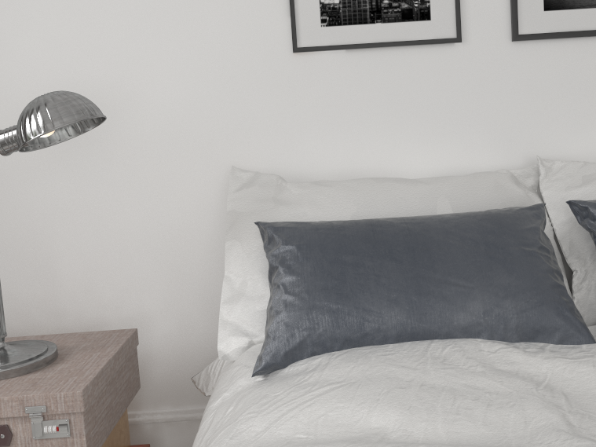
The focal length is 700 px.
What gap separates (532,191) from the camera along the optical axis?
7.04ft

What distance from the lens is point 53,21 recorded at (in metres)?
2.23

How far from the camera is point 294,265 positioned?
5.79 ft

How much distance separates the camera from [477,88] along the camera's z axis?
224cm

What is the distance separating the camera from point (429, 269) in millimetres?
1695

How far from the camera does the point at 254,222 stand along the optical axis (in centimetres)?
203

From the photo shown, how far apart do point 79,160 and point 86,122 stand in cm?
44

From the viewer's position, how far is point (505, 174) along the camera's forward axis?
213 centimetres

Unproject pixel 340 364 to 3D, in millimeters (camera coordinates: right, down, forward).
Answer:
(96, 317, 1574)

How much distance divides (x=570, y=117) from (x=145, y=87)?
139 cm

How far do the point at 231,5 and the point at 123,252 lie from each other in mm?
875

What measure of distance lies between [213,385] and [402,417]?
840 mm

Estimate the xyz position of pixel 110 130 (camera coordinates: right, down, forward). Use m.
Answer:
(-0.61, -0.30, 2.27)

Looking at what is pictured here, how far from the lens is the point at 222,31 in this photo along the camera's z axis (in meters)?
2.22

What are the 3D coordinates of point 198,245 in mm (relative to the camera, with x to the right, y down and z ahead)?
(-328, 72, 2320)

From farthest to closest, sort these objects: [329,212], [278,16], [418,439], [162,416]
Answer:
1. [162,416]
2. [278,16]
3. [329,212]
4. [418,439]

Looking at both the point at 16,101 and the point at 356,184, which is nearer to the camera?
the point at 356,184

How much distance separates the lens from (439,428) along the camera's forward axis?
1.33 meters

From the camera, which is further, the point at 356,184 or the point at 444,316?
the point at 356,184

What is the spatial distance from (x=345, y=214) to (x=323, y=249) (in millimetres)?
231

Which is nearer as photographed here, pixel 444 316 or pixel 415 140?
pixel 444 316

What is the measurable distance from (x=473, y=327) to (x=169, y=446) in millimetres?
1252

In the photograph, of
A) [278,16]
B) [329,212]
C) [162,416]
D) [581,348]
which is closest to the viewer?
[581,348]
